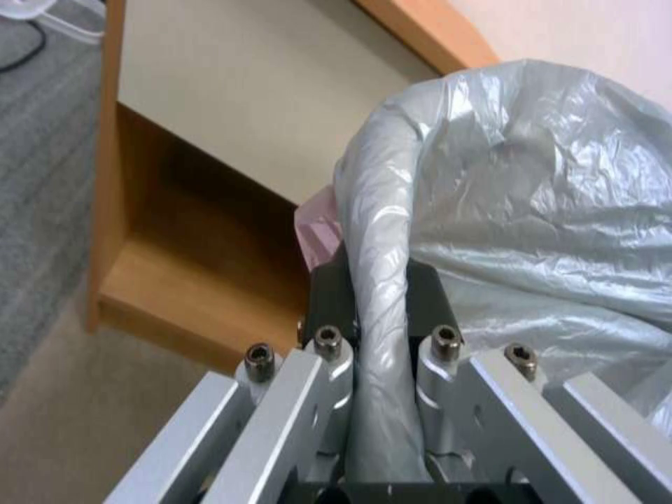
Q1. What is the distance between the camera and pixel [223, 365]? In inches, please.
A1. 19.2 inches

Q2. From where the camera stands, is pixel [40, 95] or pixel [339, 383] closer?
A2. pixel [339, 383]

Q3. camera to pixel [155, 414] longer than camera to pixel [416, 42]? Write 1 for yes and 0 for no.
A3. 1

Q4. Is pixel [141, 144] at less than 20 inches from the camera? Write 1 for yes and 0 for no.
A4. 1

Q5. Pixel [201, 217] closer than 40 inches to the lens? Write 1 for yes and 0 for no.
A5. 1

